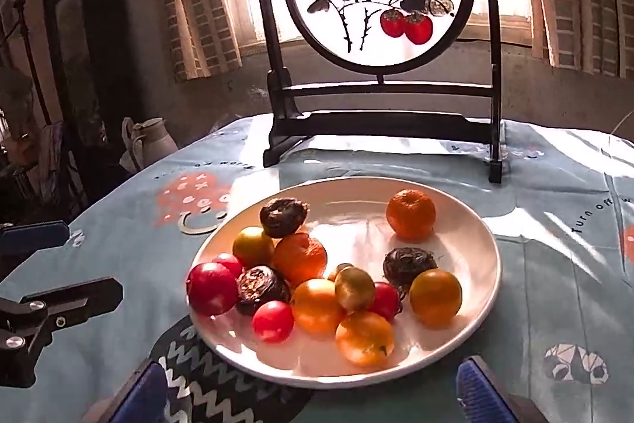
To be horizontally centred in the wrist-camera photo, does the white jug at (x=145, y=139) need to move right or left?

right

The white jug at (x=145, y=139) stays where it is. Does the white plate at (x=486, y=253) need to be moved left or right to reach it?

left

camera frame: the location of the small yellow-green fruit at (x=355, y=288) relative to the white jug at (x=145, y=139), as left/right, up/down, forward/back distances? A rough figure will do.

right by 585mm, down by 416mm, back by 824mm

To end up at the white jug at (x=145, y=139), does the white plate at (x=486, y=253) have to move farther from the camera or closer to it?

farther

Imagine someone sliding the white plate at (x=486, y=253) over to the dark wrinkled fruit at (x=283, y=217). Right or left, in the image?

left

